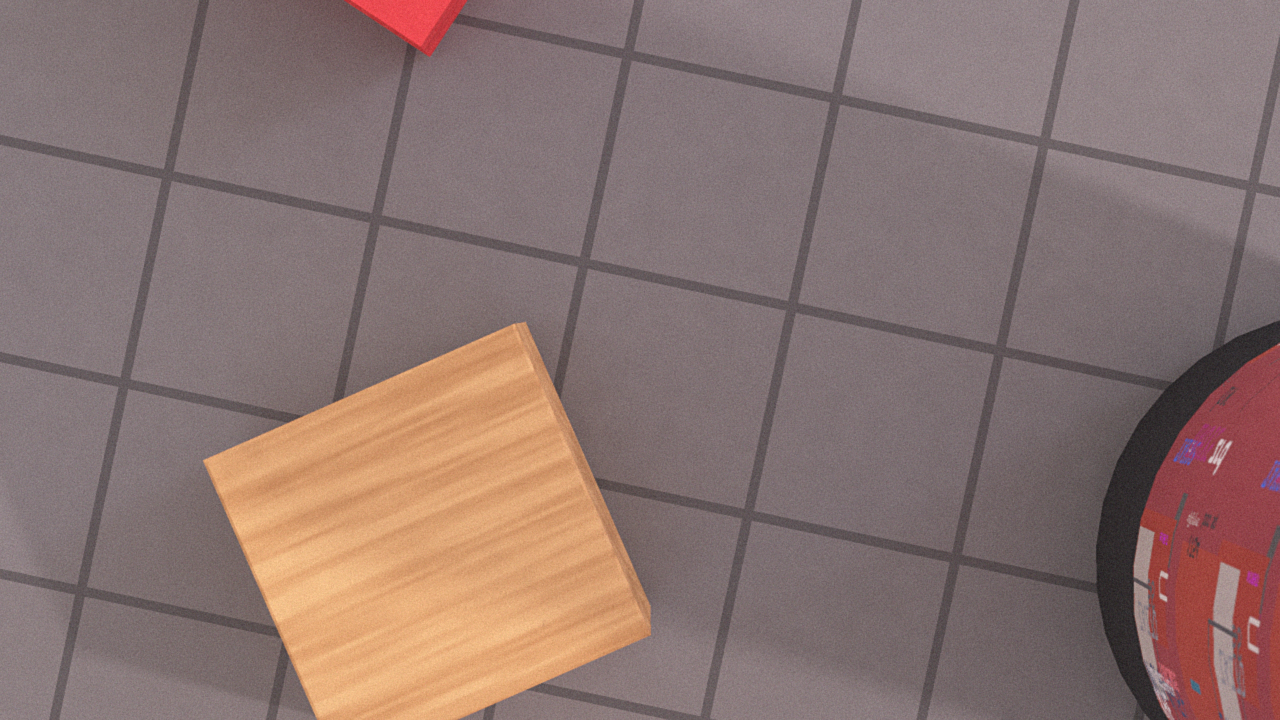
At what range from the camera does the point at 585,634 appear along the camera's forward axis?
0.47 m

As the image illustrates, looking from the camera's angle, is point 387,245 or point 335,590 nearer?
point 335,590

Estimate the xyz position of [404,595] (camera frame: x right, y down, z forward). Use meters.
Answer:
(-0.032, 0.032, 0.467)

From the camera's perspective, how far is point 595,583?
0.47 metres

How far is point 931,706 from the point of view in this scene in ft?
1.69

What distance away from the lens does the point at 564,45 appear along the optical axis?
513mm

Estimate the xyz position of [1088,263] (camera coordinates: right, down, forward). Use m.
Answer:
(0.067, -0.014, 0.513)

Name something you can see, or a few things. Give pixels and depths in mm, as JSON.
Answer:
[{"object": "block", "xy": [433, 539], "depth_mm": 467}]

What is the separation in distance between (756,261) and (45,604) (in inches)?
4.67

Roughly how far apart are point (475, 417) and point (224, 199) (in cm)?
6.9

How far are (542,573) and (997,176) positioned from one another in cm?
9.9

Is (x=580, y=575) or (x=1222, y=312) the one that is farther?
(x=1222, y=312)

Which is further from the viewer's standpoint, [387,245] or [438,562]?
[387,245]

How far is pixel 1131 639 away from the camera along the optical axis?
483mm

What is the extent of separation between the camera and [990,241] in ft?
1.68

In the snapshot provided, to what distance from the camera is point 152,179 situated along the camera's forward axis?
1.683 ft

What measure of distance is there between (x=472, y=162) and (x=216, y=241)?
0.04 meters

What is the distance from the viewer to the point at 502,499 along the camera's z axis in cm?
46.7
